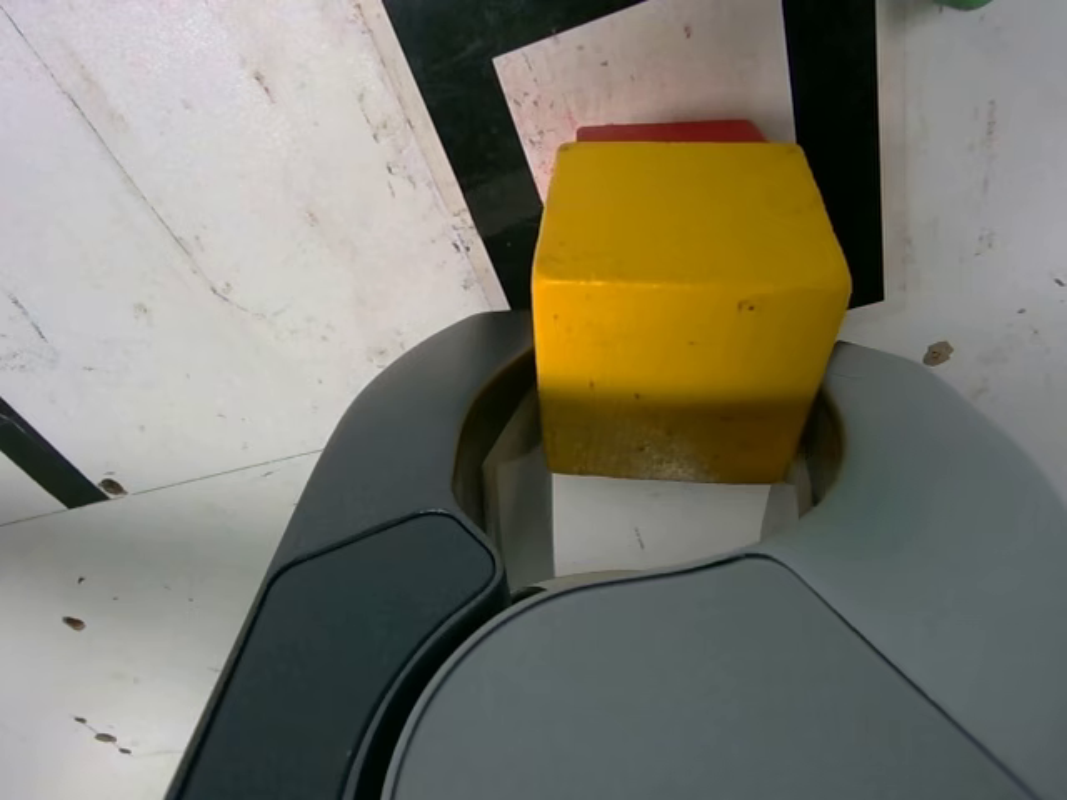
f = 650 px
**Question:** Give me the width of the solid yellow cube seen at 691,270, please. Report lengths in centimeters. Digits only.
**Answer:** 3.9

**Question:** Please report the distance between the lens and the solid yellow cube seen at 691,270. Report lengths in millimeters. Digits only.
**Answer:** 83

